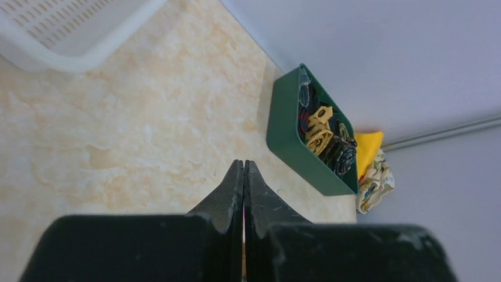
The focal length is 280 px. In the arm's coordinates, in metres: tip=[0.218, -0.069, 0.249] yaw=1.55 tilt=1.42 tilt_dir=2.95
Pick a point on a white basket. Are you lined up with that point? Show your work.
White basket: at (55, 19)
Going straight down, the gripper lands at: (66, 213)
Error right in the picture ≈ -0.075 m
Error up in the picture ≈ 0.215 m
Picture right, in the arm's axes = (cos(yaw), sin(yaw)) = (cos(1.55), sin(1.55)) = (0.021, 1.000)
Picture up, in the arm's axes = (-sin(yaw), cos(yaw)) = (-1.000, 0.021)
Move = error right * picture right + error up * picture up = -0.075 * (0.021, 1.000) + 0.215 * (-1.000, 0.021) = (-0.217, -0.070) m
Target = tip + move = (0.218, -0.069) + (-0.217, -0.070) = (0.001, -0.139) m
Length of the move = sqrt((-0.217)^2 + (-0.070)^2) = 0.228 m
Lined up (within 0.02 m)? 0.228 >= 0.02, so no
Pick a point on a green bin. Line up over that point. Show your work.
Green bin: at (288, 147)
Going straight down, the gripper lands at: (66, 213)
Error right in the picture ≈ 0.360 m
Error up in the picture ≈ 0.179 m
Picture right, in the arm's axes = (cos(yaw), sin(yaw)) = (cos(1.55), sin(1.55)) = (0.021, 1.000)
Picture up, in the arm's axes = (-sin(yaw), cos(yaw)) = (-1.000, 0.021)
Move = error right * picture right + error up * picture up = 0.360 * (0.021, 1.000) + 0.179 * (-1.000, 0.021) = (-0.171, 0.364) m
Target = tip + move = (0.218, -0.069) + (-0.171, 0.364) = (0.047, 0.295) m
Length of the move = sqrt((-0.171)^2 + 0.364^2) = 0.402 m
Lined up to begin with (within 0.02 m)? 0.402 >= 0.02, so no
